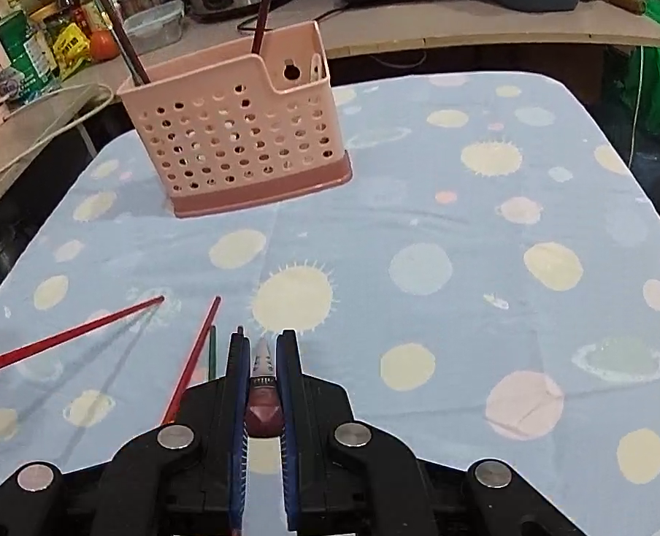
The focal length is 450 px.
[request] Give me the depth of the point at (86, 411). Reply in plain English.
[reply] It's 11.6 inches away.
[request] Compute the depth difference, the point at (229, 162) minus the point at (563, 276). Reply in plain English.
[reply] The point at (229, 162) is 3.9 inches farther back.
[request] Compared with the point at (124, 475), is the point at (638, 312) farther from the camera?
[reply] Yes
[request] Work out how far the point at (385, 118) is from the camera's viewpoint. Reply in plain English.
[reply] Somewhere near 20.0 inches.
